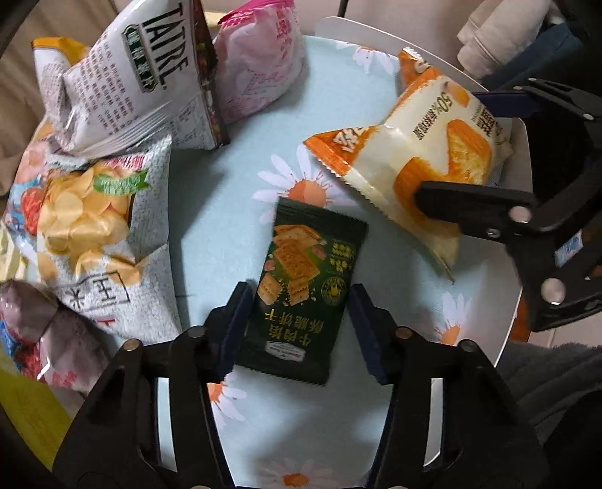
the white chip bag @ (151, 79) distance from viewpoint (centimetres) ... 6
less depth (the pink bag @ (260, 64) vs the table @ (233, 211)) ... pink bag
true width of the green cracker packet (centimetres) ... 5
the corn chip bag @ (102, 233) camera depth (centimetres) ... 8
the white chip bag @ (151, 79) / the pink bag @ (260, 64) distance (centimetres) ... 5
